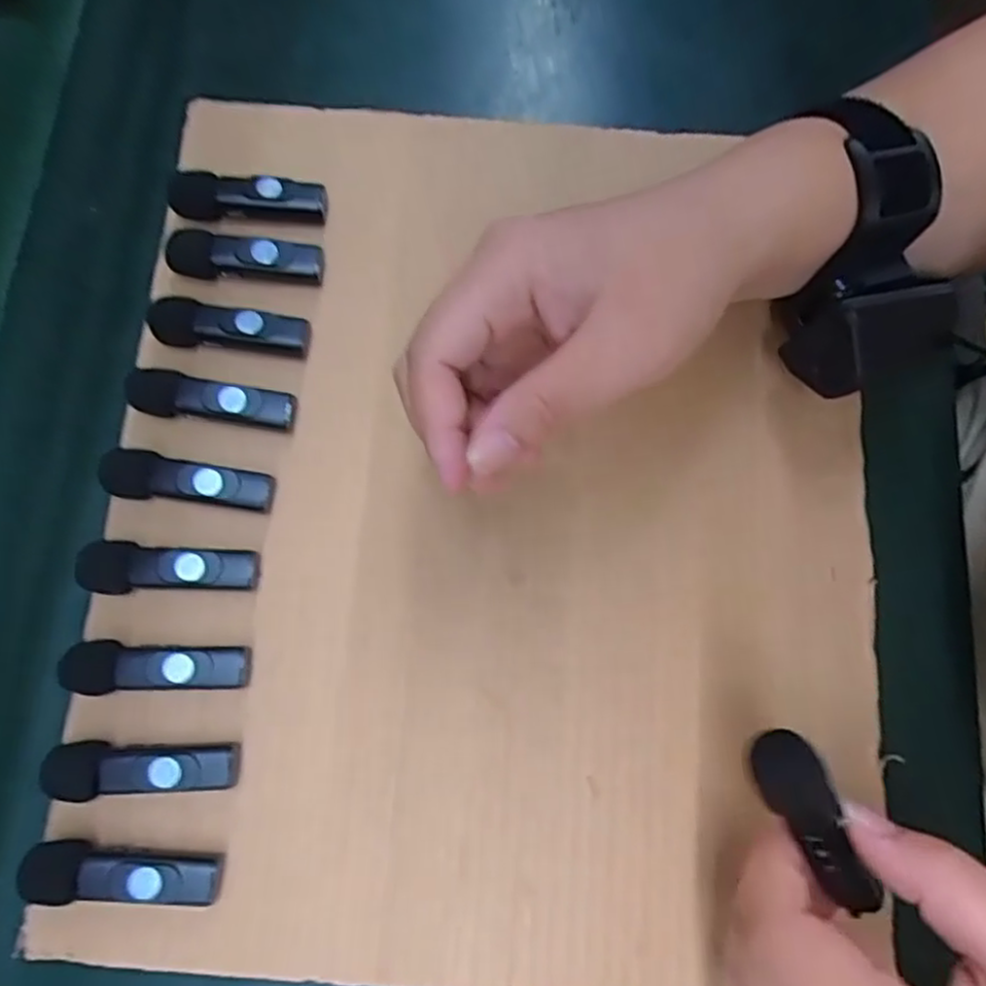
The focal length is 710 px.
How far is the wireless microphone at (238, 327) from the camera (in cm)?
28.8
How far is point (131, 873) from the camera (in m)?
0.235
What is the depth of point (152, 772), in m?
0.242
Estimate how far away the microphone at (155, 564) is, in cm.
26.4
